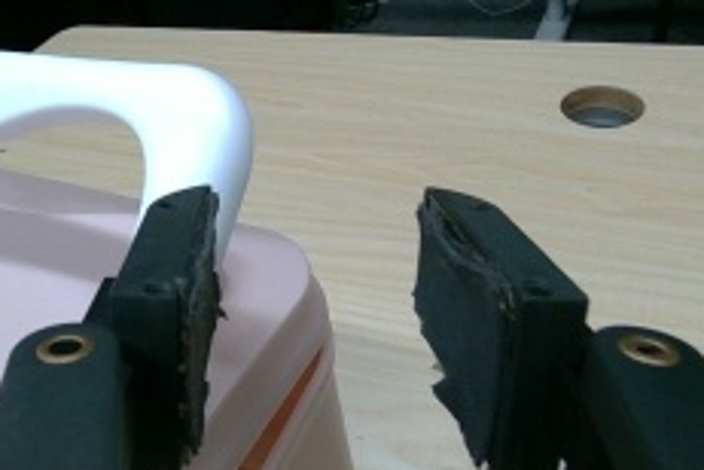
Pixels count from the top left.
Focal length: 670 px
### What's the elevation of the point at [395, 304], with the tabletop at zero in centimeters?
Approx. 0.0 cm

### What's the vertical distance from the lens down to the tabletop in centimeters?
Approx. 26.8 cm

